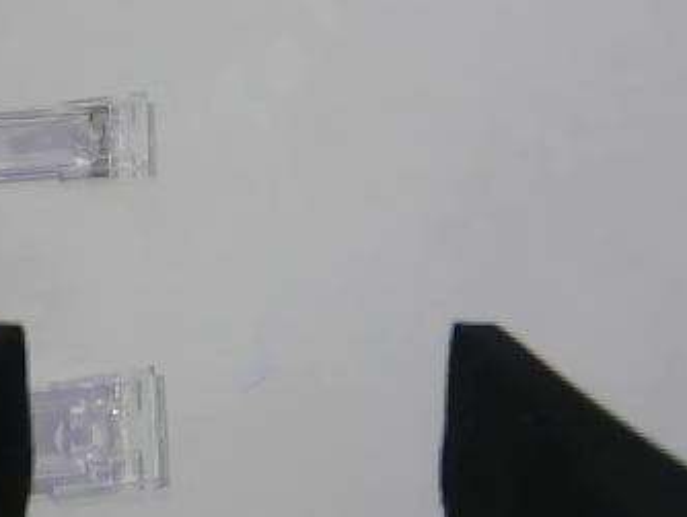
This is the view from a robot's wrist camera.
The spot at (182, 270) has a depth from the camera of 0.374 metres.
The spot at (502, 402) sits 0.103 metres from the camera.
In camera coordinates, the spot at (537, 56) has a depth of 0.440 metres.
The depth at the spot at (58, 29) is 0.432 metres.
